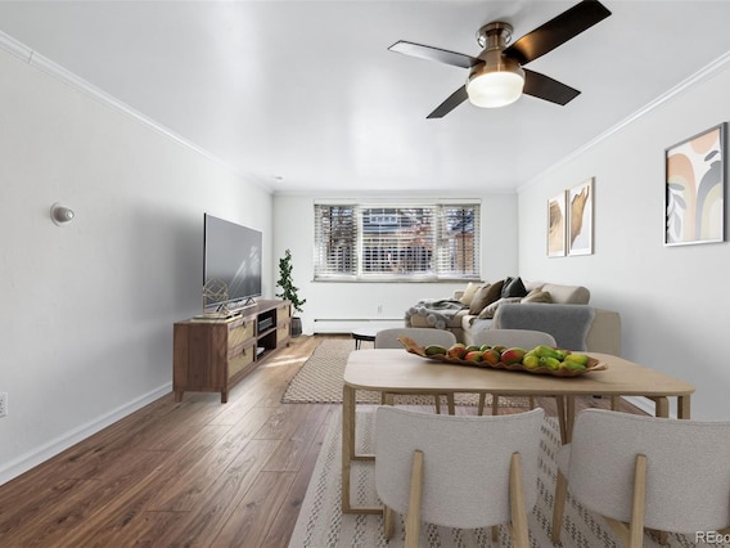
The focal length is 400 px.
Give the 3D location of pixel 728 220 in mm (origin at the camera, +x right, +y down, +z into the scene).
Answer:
(2156, -317, 2372)

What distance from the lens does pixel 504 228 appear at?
6489 mm

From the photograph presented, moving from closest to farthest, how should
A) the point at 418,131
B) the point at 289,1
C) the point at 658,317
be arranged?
the point at 289,1 < the point at 658,317 < the point at 418,131

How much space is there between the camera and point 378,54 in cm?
229

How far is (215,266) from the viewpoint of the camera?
149 inches

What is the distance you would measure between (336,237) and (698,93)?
16.0 feet

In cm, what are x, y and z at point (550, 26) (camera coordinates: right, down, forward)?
(76, -101, 164)

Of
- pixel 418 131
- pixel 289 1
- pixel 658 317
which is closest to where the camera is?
pixel 289 1

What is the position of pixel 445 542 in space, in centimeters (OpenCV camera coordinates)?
(33, 111, 166)

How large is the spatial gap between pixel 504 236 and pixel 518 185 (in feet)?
2.80

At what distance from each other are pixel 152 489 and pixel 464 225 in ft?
18.5

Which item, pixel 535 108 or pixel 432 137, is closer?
pixel 535 108

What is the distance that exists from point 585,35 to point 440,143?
75.2 inches

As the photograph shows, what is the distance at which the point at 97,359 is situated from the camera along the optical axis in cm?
281

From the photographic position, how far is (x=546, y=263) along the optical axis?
5.23m

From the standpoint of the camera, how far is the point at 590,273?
4047 mm

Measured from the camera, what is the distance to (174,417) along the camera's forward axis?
302 centimetres

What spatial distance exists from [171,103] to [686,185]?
12.1 feet

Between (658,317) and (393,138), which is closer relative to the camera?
(658,317)

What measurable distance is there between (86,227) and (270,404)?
6.06ft

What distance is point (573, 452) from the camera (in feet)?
4.34

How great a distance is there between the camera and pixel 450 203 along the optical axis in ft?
21.4

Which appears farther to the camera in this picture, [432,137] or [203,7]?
[432,137]
